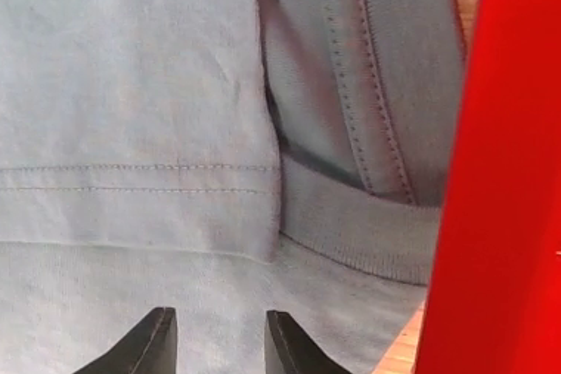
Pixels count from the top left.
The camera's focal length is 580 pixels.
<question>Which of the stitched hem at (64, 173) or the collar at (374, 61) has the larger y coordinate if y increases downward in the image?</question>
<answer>The stitched hem.</answer>
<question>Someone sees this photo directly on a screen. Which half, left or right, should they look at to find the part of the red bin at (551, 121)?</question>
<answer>Right.</answer>
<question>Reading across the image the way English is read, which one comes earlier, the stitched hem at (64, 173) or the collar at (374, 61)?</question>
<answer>The stitched hem.</answer>
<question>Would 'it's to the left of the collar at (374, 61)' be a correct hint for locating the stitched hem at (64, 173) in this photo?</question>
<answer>Yes.</answer>
